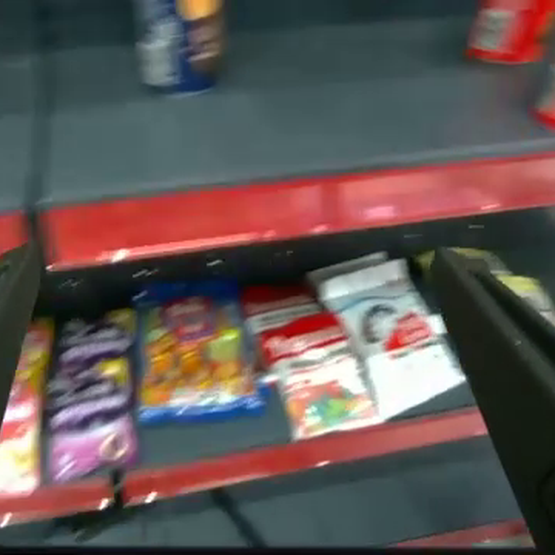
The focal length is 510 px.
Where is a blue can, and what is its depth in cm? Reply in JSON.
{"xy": [181, 23], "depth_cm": 41.3}
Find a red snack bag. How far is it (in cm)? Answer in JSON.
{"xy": [315, 363], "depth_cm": 69.4}
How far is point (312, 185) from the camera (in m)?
0.359
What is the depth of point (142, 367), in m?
0.689
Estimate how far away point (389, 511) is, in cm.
96.0
